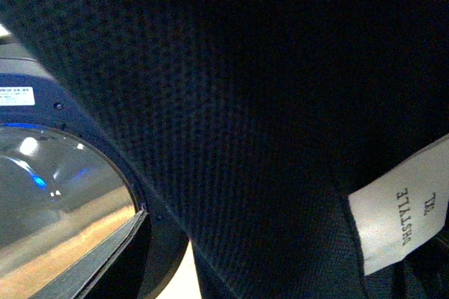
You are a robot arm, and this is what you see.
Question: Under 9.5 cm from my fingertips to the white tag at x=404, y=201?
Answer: yes

